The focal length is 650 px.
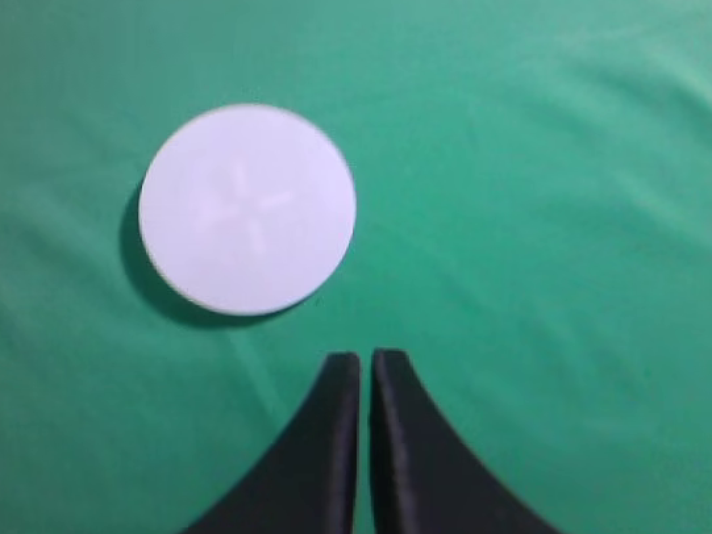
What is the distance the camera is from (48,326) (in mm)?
374

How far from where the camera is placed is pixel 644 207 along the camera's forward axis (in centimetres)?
33.5

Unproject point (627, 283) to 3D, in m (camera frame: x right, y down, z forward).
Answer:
(0.138, 0.008, 0.333)

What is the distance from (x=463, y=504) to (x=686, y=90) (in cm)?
33.1

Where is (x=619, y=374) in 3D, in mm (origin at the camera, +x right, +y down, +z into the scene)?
(132, 54, 330)

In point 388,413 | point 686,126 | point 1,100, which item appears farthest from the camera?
point 1,100

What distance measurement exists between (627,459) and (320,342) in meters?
0.16

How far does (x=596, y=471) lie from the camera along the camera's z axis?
32.8 cm

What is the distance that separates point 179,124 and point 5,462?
0.697 ft

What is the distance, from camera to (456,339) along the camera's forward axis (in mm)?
343

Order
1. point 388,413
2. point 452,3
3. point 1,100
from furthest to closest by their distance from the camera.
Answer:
point 1,100, point 452,3, point 388,413

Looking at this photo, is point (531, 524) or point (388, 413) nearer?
point (531, 524)

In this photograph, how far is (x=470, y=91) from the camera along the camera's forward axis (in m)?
0.35

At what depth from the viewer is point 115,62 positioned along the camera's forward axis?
0.38m

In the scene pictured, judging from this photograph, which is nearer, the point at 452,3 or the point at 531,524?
the point at 531,524

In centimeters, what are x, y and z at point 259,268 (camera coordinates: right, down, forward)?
(-5.3, 0.1, 35.4)

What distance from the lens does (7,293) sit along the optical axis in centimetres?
37.9

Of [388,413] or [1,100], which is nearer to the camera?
[388,413]

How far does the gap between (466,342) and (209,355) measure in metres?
0.14

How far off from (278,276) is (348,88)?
114mm

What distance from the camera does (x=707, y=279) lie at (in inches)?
12.91

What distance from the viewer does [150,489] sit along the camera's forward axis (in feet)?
1.18

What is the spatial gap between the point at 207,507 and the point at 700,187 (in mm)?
307
